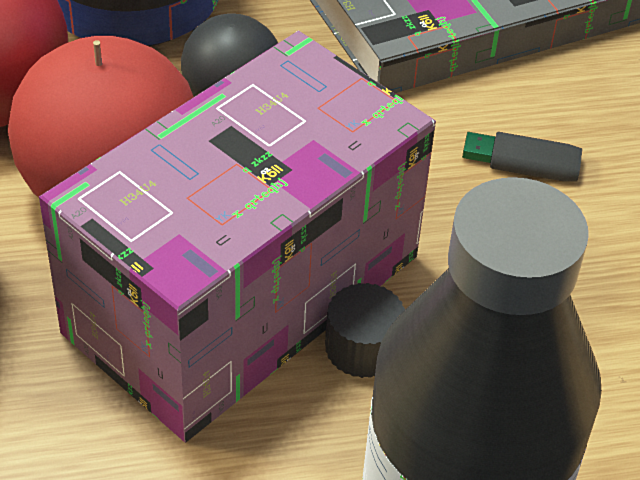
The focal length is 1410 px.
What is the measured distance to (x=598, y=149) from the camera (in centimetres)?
59.4

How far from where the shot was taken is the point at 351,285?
1.681 ft

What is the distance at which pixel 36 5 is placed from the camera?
1.816 ft

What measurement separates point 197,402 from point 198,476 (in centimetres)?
2.6

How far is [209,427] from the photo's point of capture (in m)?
0.49

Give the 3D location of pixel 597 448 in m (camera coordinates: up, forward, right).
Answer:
(-0.073, 0.494, 0.097)

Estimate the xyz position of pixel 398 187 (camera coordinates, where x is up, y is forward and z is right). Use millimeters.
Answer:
(19, 501, 28)

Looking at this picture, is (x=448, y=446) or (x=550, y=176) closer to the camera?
(x=448, y=446)

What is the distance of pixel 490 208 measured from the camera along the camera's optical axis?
0.32 metres

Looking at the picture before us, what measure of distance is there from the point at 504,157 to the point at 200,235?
171 mm

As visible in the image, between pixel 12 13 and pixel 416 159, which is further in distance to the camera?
pixel 12 13

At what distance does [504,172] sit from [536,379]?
0.863ft

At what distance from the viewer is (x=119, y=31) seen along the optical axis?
0.61 meters

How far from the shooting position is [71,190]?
18.26 inches

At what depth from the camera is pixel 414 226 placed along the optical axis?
531 millimetres

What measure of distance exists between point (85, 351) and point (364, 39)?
0.631 ft

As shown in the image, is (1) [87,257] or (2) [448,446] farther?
(1) [87,257]
